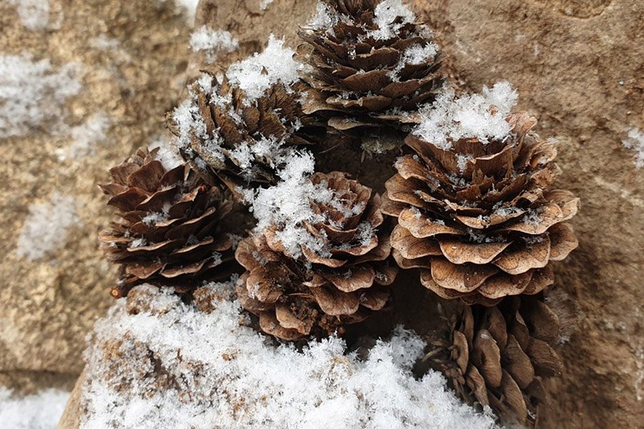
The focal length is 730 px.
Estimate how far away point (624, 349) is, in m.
0.10
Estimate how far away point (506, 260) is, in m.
0.09
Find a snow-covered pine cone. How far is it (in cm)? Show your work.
Position in the image: (481, 214)
Opposite edges: (383, 211), (574, 214)
Size in pixels = √((574 - 383)² + (214 - 211)²) = 191 px
True size ≈ 2.4 cm
Distance = focal length × true size / size in pixels = 730 × 2.4 / 191 = 9.2 cm
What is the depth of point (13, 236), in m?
0.14
